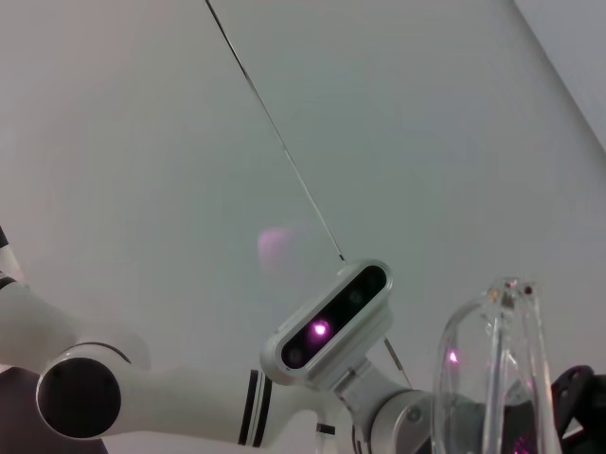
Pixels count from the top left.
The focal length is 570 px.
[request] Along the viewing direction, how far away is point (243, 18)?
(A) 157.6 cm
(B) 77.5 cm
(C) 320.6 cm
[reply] B
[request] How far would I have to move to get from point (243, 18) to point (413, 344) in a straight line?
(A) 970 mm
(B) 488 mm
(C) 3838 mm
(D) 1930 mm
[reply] B
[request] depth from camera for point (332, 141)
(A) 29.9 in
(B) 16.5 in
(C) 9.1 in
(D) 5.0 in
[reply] A
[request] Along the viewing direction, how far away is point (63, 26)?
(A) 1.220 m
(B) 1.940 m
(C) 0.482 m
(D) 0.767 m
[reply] D
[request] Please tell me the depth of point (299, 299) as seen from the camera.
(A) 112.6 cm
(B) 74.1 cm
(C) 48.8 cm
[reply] B
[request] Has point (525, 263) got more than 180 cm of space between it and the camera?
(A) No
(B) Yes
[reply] A
